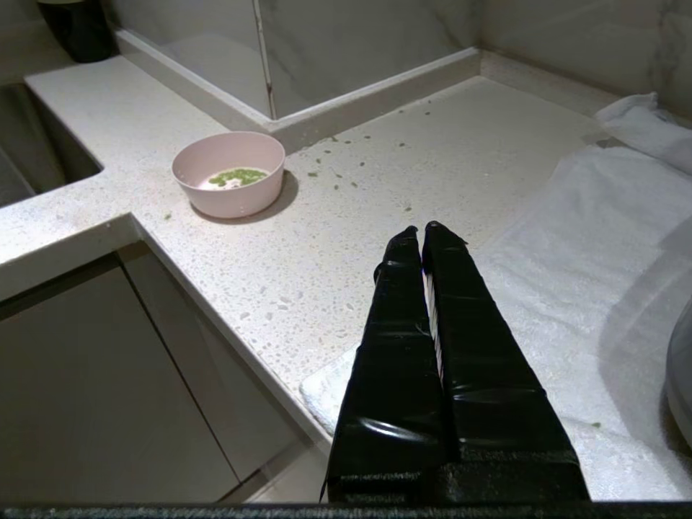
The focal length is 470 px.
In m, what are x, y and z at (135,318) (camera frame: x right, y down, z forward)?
(-0.266, 0.076, 0.624)

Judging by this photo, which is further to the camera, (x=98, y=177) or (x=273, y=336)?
(x=98, y=177)

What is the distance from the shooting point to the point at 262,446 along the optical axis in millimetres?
978

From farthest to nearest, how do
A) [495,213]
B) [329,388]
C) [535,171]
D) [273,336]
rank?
[535,171]
[495,213]
[273,336]
[329,388]

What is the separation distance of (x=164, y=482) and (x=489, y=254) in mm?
719

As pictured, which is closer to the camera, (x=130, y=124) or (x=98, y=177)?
(x=98, y=177)

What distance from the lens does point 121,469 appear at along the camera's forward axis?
2.475 ft

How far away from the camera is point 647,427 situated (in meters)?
0.31

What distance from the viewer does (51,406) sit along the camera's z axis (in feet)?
2.01

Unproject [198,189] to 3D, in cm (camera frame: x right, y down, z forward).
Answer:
(-14.5, -6.9, 48.2)

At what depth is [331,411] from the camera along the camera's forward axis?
32.6cm

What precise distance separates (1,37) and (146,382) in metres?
0.66

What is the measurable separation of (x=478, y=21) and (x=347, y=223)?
46.7cm

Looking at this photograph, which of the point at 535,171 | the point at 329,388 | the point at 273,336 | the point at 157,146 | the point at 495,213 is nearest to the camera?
the point at 329,388

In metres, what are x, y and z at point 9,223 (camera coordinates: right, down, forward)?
(-0.352, -0.038, 0.528)

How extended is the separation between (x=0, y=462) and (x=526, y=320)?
64.6 centimetres

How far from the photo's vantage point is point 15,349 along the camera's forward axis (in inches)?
21.35

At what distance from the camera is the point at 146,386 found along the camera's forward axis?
0.70 m

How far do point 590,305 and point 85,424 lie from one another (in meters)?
0.65

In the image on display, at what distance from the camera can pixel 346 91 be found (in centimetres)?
63.3

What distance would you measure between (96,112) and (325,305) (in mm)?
516

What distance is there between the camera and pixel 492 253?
443 mm

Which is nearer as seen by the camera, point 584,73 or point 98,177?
point 98,177
